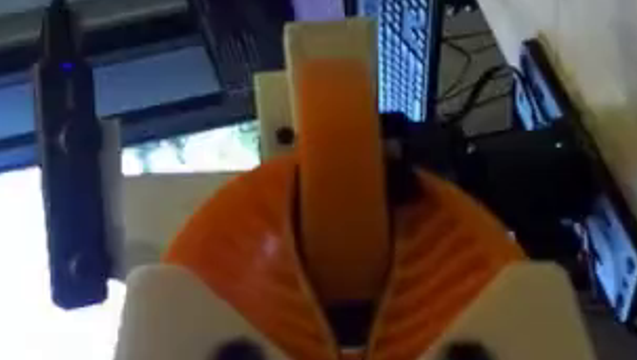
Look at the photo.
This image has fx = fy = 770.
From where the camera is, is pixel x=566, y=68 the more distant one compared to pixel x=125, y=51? no
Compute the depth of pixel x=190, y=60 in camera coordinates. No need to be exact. 3.2 m
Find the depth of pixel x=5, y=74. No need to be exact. 3.1 m
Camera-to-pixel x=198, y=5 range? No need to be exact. 1.9 m
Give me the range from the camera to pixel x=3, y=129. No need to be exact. 3.1 m
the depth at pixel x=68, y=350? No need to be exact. 2.8 m
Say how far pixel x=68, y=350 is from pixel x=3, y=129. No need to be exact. 0.9 m
